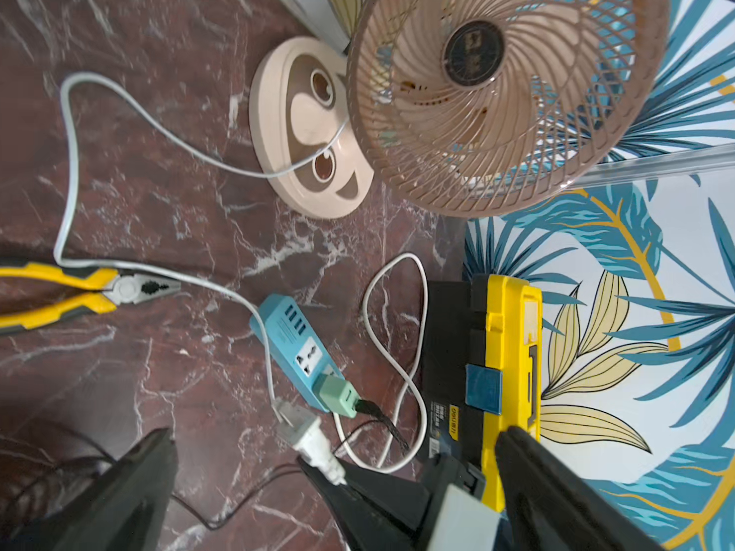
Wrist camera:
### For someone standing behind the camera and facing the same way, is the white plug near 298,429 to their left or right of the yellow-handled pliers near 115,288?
Right

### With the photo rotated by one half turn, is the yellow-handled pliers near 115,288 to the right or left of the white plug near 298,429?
Right

